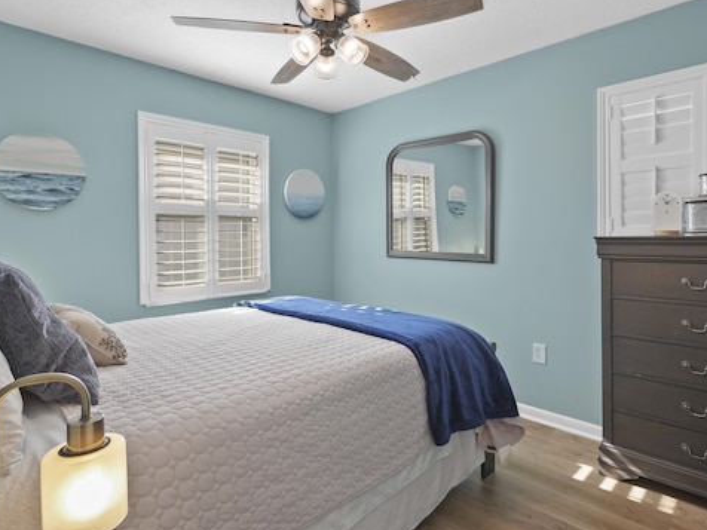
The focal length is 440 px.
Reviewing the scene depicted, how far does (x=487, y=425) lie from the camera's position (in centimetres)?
217

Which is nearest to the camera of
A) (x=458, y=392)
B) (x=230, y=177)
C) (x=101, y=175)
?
(x=458, y=392)

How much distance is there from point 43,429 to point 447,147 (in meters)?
3.19

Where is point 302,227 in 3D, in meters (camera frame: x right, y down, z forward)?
(-0.51, -0.37, 4.24)

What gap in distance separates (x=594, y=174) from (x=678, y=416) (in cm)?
143

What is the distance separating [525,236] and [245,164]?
92.3 inches

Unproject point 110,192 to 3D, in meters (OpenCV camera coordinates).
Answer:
(-1.68, -0.51, 2.97)

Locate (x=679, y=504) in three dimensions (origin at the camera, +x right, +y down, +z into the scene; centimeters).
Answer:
(154, 113, 215)

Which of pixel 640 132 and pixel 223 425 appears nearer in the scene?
pixel 223 425

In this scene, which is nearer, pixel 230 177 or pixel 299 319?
pixel 299 319

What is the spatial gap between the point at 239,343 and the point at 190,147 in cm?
206

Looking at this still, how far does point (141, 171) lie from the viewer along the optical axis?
10.2 feet

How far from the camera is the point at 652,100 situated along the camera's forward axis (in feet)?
8.39

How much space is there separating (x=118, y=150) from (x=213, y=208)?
809mm

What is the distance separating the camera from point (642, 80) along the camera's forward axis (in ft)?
8.43

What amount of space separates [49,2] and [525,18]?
2657mm

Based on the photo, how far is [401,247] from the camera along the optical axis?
390cm

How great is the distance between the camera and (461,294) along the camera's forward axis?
3491mm

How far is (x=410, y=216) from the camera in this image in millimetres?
3831

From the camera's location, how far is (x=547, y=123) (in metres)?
2.97

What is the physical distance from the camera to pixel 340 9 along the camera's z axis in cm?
188

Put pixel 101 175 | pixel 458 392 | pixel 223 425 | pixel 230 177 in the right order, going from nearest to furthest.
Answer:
pixel 223 425
pixel 458 392
pixel 101 175
pixel 230 177
